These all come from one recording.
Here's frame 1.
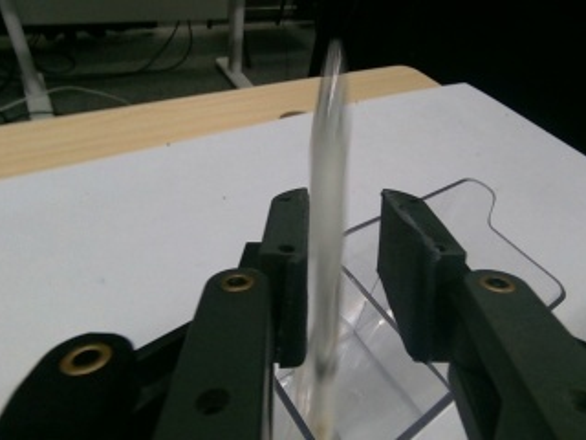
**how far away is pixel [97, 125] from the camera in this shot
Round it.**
Seen from the camera, pixel [97, 125] lies at a depth of 15 in.

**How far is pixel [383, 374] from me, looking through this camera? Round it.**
The image puts pixel [383, 374] at a depth of 8 in.

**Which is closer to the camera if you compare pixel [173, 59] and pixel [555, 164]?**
Of pixel [173, 59] and pixel [555, 164], the lower depth value goes to pixel [555, 164].

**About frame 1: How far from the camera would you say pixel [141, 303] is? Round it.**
The depth of pixel [141, 303] is 9 in.

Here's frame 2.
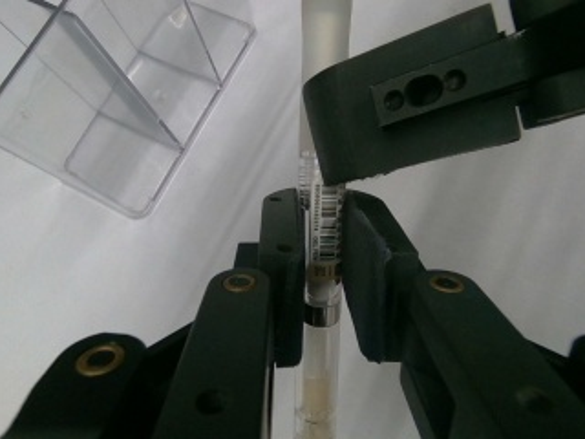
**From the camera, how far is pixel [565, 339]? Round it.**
The range from the camera to pixel [565, 339] is 7 in.

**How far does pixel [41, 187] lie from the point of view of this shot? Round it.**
The depth of pixel [41, 187] is 8 in.

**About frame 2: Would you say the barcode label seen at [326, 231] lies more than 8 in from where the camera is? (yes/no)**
No

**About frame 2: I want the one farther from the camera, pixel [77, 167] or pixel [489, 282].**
As for pixel [77, 167] and pixel [489, 282], the farther away is pixel [489, 282].

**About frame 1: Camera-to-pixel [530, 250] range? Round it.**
Measured from the camera, pixel [530, 250] is 12 in away.

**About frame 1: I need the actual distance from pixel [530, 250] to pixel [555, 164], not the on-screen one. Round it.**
The vector from pixel [530, 250] to pixel [555, 164] has a length of 6 in.

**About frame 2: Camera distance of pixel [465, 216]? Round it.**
Pixel [465, 216] lies at roughly 8 in from the camera.

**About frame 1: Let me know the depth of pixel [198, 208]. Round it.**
Relative to the camera, pixel [198, 208] sits at a depth of 11 in.

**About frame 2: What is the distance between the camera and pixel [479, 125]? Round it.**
The estimated depth of pixel [479, 125] from the camera is 3 in.

